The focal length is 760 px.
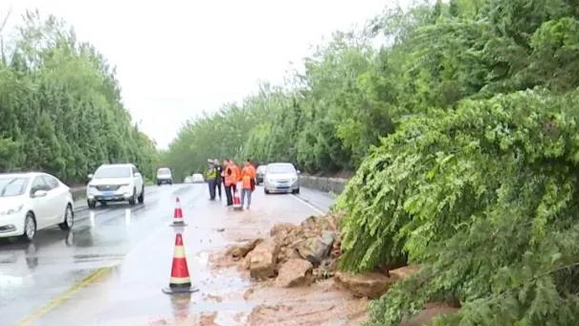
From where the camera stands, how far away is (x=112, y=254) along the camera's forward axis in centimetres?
1412

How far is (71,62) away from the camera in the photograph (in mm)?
71505

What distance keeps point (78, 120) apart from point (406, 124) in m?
44.7

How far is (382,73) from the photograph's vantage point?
3038 cm

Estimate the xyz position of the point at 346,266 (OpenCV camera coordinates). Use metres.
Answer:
(0.75, 1.35, 9.83)

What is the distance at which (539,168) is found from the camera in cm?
591

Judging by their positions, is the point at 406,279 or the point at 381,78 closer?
the point at 406,279

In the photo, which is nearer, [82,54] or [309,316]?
[309,316]

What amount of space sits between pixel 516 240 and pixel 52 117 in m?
38.2

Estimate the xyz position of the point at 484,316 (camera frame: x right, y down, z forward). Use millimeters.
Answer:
(1632, 1289, 6179)

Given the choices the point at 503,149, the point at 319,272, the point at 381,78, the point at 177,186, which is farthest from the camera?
the point at 177,186

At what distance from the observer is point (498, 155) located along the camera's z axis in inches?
233

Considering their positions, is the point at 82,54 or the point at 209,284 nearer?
the point at 209,284

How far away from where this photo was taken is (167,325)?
793 centimetres

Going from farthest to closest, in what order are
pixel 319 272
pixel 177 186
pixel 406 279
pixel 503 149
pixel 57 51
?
pixel 57 51, pixel 177 186, pixel 319 272, pixel 406 279, pixel 503 149

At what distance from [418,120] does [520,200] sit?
1247 mm

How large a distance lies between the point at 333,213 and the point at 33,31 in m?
66.2

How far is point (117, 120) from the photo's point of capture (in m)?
75.2

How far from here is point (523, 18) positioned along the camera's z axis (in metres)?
14.2

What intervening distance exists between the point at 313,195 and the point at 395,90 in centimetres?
1072

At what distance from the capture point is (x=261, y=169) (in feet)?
178

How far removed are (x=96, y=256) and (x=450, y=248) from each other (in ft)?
28.5

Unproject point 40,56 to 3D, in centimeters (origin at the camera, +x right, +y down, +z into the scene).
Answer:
(-2225, -950, 7141)
